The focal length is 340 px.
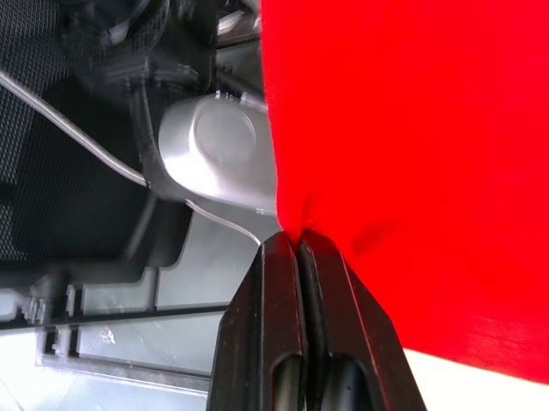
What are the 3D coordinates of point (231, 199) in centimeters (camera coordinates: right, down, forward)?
(-3.9, -0.2, 30.3)

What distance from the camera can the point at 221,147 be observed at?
273mm

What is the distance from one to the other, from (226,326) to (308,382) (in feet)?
0.060

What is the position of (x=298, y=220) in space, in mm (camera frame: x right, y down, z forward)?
(6, 5, 90)

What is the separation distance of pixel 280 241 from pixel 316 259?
0.014 m

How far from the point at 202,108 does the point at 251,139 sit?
0.052 m

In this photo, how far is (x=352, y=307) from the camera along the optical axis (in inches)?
2.54

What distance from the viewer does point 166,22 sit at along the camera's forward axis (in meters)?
0.245

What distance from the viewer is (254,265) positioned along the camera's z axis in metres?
0.079

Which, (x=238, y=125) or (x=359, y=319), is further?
(x=238, y=125)

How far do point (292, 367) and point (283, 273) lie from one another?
0.020 m

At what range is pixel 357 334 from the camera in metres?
0.060

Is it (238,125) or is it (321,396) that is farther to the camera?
(238,125)

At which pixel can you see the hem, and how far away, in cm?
(286, 226), 9.0 cm

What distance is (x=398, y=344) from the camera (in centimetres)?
6.3

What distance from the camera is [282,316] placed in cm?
6.3

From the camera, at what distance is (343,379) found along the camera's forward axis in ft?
0.189
